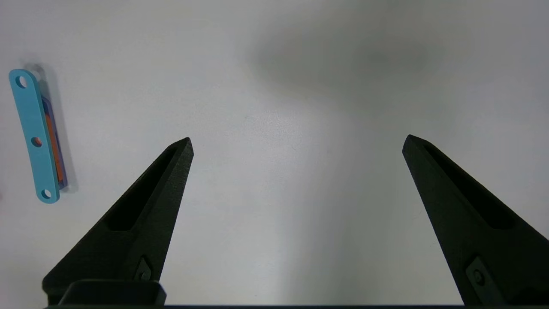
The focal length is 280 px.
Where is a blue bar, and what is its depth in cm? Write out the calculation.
Pixel: (34, 135)
Edges: (20, 69), (52, 203)
Size in pixels = √((52 − 20)² + (203 − 69)²) = 138 px
True size ≈ 11.7 cm
Distance = focal length × true size / size in pixels = 280 × 11.7 / 138 = 23.7 cm
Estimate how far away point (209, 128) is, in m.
0.228
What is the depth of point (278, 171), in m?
0.235
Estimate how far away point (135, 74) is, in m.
0.220
